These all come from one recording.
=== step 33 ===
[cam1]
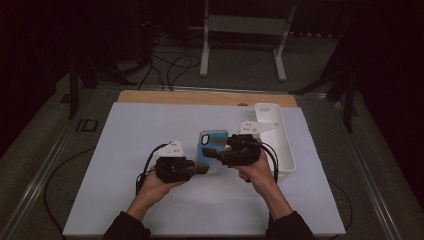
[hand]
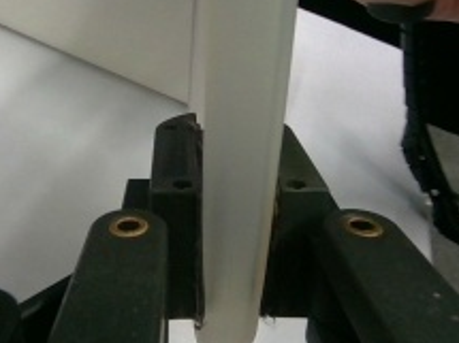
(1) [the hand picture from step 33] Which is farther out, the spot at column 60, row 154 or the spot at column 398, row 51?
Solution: The spot at column 398, row 51
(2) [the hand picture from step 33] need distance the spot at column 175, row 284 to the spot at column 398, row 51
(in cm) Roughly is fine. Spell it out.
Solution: Forty-seven centimetres
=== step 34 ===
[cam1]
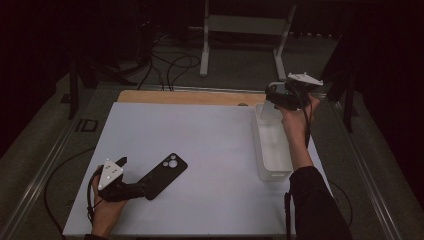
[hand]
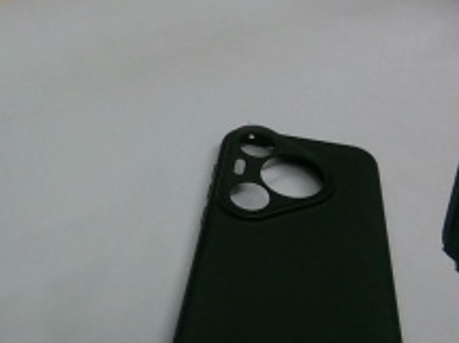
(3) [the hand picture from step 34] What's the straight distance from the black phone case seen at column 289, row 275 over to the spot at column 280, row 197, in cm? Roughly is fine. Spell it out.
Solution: Four centimetres
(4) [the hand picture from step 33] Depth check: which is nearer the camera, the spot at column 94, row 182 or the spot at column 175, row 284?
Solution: The spot at column 175, row 284
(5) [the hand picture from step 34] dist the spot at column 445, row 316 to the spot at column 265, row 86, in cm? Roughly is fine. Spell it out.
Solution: Sixteen centimetres
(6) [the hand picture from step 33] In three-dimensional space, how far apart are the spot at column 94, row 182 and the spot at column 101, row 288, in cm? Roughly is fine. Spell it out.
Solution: Twenty centimetres
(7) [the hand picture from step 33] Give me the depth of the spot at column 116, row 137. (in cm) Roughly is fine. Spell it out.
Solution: Twenty-eight centimetres
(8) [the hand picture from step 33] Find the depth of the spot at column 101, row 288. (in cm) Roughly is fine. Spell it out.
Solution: Six centimetres
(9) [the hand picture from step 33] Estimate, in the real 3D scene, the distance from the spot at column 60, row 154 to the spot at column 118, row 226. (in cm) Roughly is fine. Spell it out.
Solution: Twenty centimetres
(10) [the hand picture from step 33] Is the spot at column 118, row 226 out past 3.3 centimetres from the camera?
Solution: Yes
